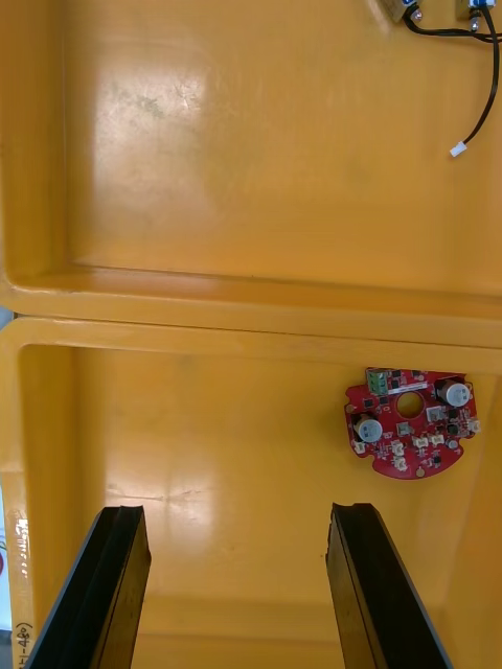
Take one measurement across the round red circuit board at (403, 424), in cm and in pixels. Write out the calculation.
Actual size ≈ 9.3 cm
Edges: (347, 422), (479, 427)
Apparent size = √((479 - 347)² + (427 - 422)²) = 132 px
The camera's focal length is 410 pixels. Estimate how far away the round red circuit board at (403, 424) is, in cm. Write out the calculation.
Distance from the camera = focal length × actual size / apparent size = 410 × 9.3 / 132 = 28.9 cm
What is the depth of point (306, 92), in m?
0.247
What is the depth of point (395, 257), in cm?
27.1
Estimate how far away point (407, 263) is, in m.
0.272
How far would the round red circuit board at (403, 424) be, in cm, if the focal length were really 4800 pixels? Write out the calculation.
Distance from the camera = focal length × actual size / apparent size = 4800 × 9.3 / 132 = 338.2 cm
